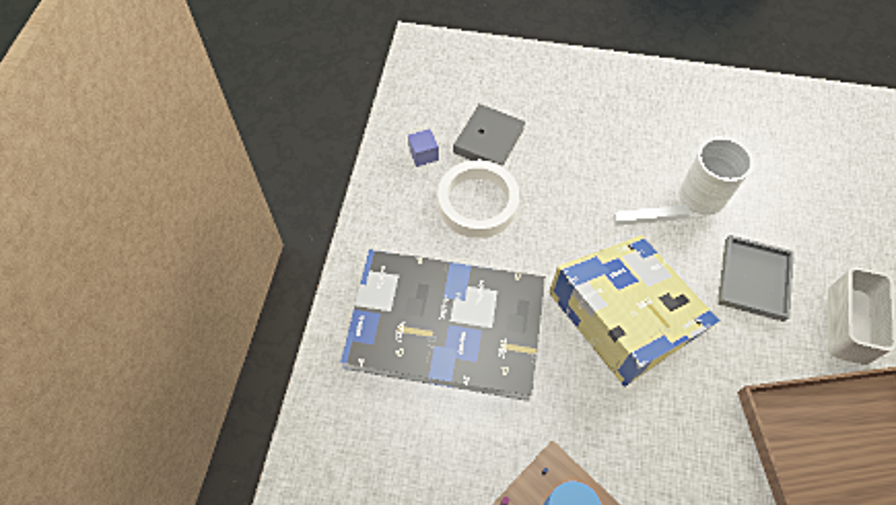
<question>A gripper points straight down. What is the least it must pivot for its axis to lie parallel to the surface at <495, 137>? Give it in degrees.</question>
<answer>89</answer>
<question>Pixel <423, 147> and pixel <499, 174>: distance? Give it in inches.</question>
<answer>4</answer>
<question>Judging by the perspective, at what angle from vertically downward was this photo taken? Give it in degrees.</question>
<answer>28</answer>
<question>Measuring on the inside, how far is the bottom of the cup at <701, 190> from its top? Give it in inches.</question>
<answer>3</answer>
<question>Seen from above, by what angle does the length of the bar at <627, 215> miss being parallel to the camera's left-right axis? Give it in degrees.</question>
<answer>7</answer>
